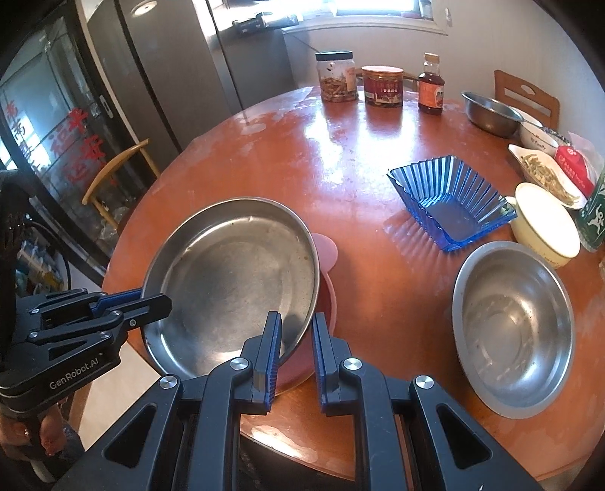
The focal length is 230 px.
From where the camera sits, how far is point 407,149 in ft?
1.021

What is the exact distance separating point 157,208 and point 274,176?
8.27 inches

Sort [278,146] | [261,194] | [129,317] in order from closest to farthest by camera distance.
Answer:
[129,317], [261,194], [278,146]

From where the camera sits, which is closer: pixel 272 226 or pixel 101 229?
pixel 272 226

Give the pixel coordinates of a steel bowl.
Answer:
[511, 325]

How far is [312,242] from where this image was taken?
137 millimetres

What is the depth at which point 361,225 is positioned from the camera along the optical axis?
238mm

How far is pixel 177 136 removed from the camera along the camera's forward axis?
3.347 ft

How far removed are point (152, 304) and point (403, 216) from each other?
0.819 ft

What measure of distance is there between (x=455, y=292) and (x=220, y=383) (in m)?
0.150

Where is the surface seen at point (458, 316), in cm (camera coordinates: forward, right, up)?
(12.3, 10.5, -3.8)

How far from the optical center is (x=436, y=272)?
0.622 feet

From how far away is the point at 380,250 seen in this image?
21.5 cm

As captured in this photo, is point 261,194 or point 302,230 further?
point 261,194

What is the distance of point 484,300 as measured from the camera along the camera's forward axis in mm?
158

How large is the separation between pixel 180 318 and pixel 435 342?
0.198 metres

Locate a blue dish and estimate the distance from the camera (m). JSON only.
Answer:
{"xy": [450, 204], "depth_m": 0.230}

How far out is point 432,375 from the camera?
0.141 m

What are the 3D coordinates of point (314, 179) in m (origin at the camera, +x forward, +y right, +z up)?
(0.298, 0.021, 0.105)
